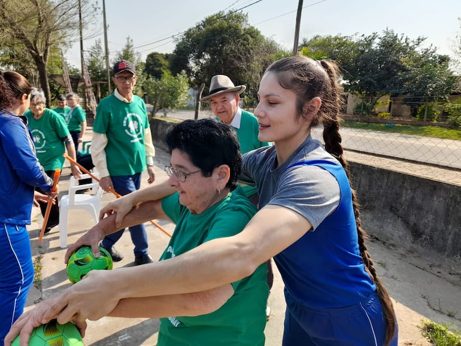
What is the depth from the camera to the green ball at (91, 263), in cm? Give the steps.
Opposite edges: (66, 271), (110, 254)
Actual span across the line of sight: about 23.6 cm
Span in pixels = sqrt((110 - 66)^2 + (271 - 254)^2) = 47 px
Focal length: about 320 px
Distance from the camera = focal length * actual span / span in pixels = 320 * 23.6 / 47 = 160.7 cm
